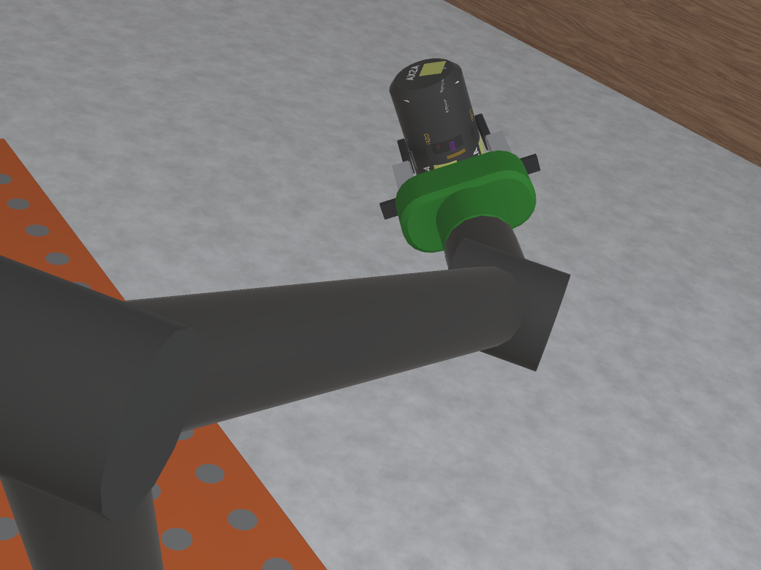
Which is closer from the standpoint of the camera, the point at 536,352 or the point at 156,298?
the point at 156,298

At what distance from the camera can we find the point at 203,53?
12.108ft

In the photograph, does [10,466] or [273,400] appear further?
[273,400]

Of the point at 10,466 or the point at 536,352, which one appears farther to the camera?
the point at 536,352

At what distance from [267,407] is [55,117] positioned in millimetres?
2766

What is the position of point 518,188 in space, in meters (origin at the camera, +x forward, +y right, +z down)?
(0.858, 0.102, -0.072)

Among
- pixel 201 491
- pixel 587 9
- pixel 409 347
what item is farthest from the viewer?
pixel 587 9

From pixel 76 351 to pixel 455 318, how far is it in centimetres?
30.9

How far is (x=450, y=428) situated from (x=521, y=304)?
159.3cm

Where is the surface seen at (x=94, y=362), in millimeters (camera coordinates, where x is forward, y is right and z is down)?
(359, -89, 24)

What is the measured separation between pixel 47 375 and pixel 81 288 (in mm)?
44

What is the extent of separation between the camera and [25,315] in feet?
1.21

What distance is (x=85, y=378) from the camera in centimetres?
35.6

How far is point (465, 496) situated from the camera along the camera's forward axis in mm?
2137

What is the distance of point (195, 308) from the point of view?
44.0 centimetres

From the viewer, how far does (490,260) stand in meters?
0.75

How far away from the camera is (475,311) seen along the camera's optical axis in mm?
665

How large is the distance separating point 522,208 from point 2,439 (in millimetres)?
565

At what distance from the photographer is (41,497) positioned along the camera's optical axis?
400mm

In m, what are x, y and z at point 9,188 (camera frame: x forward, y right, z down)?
(1.243, -0.398, -0.104)

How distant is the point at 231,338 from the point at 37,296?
0.292 feet

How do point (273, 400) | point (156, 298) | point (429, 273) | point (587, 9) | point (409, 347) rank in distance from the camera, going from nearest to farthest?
1. point (156, 298)
2. point (273, 400)
3. point (409, 347)
4. point (429, 273)
5. point (587, 9)

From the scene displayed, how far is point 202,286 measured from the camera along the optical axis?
8.354 ft
